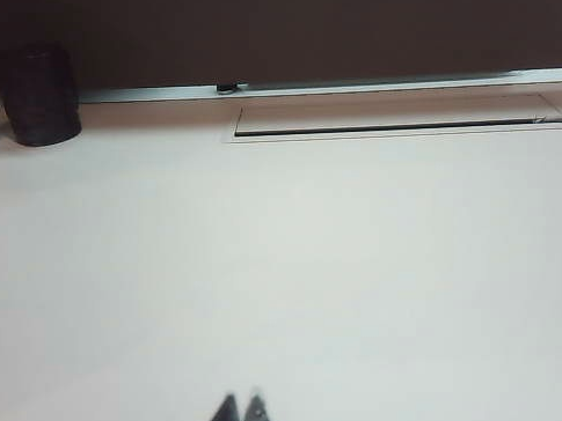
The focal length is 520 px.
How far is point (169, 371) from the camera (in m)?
0.305
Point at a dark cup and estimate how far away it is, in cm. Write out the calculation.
Location: (37, 93)
Opposite edges: (24, 47), (56, 143)
Span in pixels = √((56 − 24)² + (143 − 47)²) = 101 px
True span ≈ 11.0 cm
Distance = focal length × true span ÷ span in pixels = 520 × 11.0 ÷ 101 = 56.6 cm
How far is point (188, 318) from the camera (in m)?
0.343
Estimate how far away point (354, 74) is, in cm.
69.4
